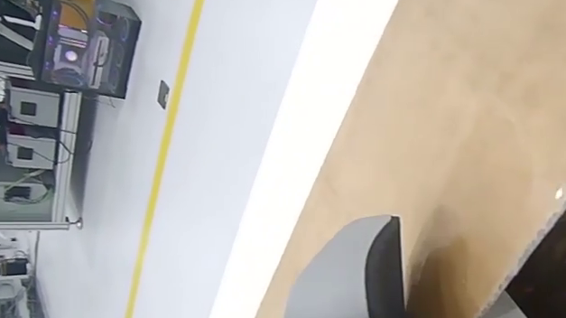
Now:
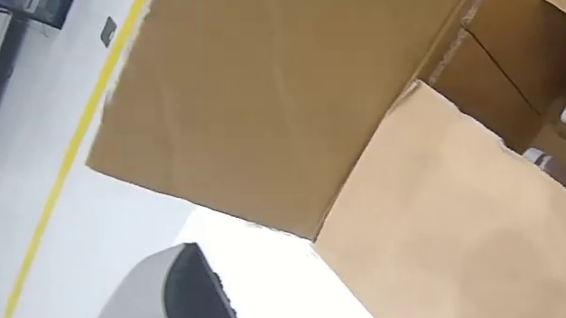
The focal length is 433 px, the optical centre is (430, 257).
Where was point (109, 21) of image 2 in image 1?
[162, 84]
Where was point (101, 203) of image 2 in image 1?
[180, 253]
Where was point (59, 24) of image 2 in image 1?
[122, 94]
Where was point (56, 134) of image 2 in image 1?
[135, 194]
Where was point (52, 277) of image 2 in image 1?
out of view
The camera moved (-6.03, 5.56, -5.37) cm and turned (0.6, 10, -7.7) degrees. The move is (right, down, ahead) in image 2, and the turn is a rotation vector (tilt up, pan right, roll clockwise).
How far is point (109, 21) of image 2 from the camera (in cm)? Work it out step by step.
Match in image 1: (162, 84)
Lens distortion: too large to triangulate
Depth ≈ 184.4 cm
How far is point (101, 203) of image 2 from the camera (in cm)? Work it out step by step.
Match in image 1: (180, 253)
Lens distortion: too large to triangulate
Depth ≈ 183.4 cm
